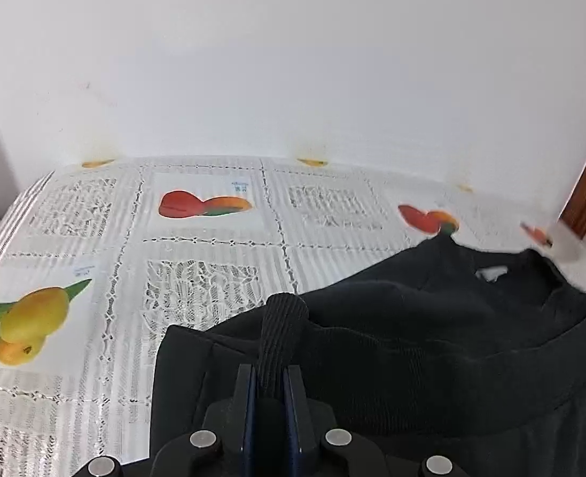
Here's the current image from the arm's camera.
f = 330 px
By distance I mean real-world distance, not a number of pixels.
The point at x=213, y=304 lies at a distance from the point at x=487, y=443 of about 18.5 cm.
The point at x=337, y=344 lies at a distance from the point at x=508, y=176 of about 50.0 cm.
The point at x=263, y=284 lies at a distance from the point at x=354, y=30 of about 28.7 cm.
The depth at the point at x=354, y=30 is 30.4 cm.
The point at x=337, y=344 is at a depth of 14.4 cm.
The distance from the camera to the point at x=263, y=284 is 21.8 cm.
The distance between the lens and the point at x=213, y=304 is 19.8 cm.
